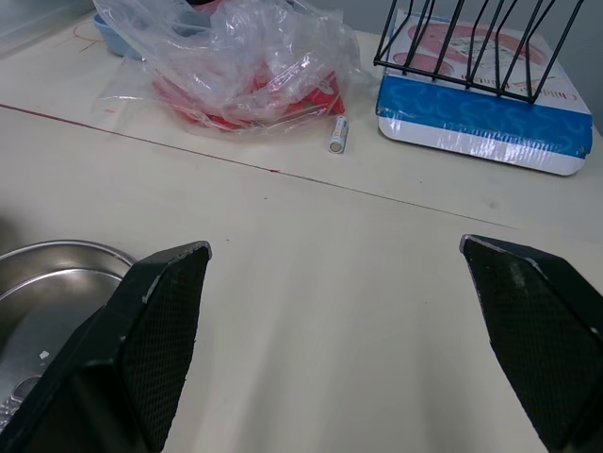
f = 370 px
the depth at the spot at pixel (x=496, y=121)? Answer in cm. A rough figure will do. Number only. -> 35
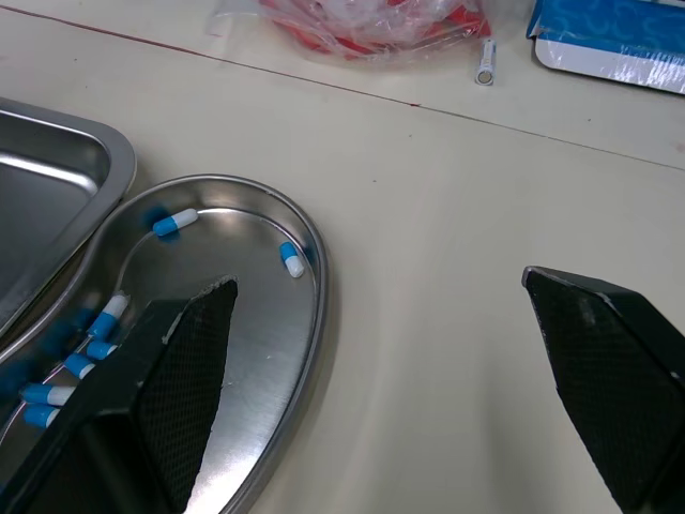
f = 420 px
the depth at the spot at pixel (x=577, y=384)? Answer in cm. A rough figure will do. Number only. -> 8
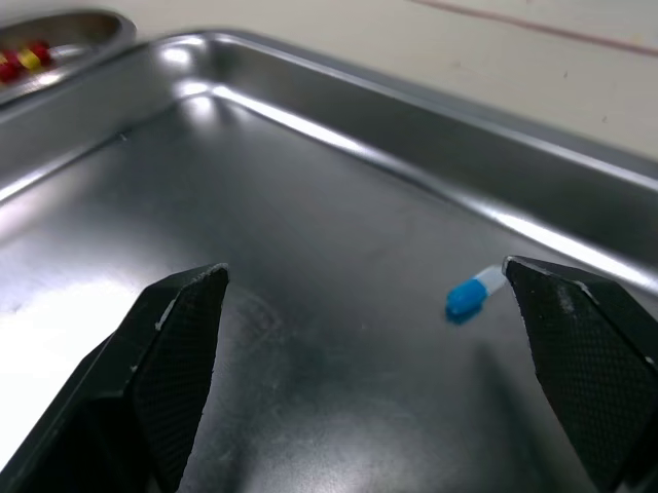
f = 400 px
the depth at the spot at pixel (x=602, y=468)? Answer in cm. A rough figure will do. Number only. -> 7
